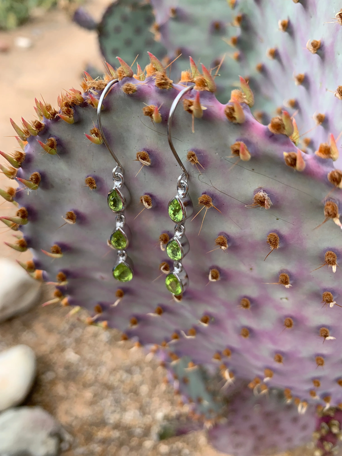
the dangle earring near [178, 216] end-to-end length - 49 millimetres.
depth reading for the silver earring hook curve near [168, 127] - 129 millimetres.
